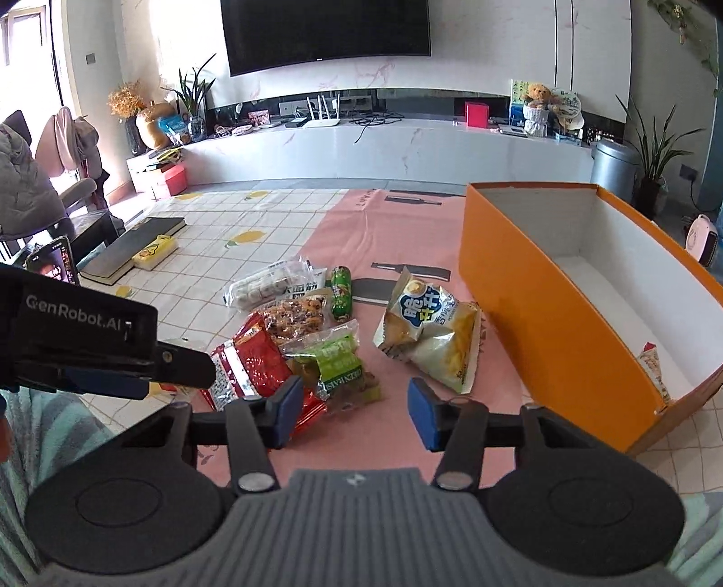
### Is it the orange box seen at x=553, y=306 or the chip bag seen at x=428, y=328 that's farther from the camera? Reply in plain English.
In terms of distance to the camera, between the orange box seen at x=553, y=306 and the chip bag seen at x=428, y=328 the larger belongs to the chip bag.

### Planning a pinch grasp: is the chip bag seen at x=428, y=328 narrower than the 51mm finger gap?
No

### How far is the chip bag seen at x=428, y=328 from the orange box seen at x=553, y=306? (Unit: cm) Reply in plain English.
In the real scene, the chip bag seen at x=428, y=328 and the orange box seen at x=553, y=306 are separated by 10.8cm, point to point.

